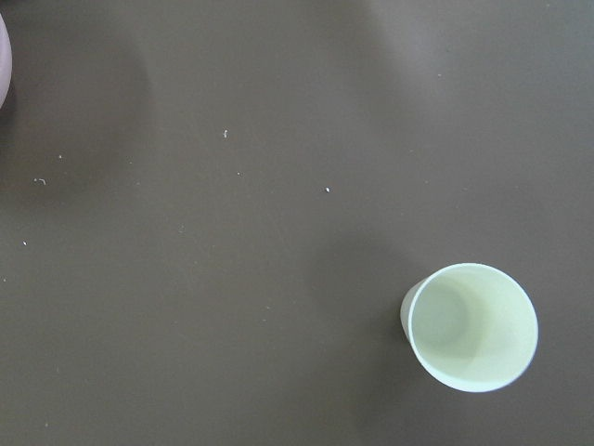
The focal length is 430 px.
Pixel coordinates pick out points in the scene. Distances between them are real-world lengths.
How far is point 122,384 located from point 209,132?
0.22 m

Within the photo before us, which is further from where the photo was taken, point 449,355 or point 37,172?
point 37,172

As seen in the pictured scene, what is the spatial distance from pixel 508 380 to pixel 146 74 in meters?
0.37

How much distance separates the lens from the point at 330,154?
367 mm

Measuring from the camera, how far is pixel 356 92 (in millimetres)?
373

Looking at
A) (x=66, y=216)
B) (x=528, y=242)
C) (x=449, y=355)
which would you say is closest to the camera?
(x=449, y=355)

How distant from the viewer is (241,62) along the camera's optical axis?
0.38 metres

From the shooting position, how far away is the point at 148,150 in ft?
1.23

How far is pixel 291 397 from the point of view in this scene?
0.34 m

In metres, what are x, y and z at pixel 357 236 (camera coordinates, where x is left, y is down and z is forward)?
(-0.050, 0.009, 0.357)

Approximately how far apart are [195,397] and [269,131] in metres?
0.23

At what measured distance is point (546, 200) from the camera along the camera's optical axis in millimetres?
353

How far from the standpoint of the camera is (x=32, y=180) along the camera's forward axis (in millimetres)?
377

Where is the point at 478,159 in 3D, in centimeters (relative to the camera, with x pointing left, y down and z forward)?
(-15.1, -5.5, 36.0)

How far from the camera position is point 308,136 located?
370 millimetres

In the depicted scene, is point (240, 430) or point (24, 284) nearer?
point (240, 430)

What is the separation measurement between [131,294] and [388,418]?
0.23 metres

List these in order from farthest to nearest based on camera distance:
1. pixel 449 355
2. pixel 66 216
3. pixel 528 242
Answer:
pixel 66 216 > pixel 528 242 > pixel 449 355

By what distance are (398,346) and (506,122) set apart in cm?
20.7

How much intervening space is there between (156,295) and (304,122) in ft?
0.63

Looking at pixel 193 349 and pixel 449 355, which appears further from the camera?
pixel 193 349

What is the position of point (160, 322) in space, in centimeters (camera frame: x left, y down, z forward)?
(11.3, 8.0, 35.5)

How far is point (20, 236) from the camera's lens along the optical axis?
37.1 cm
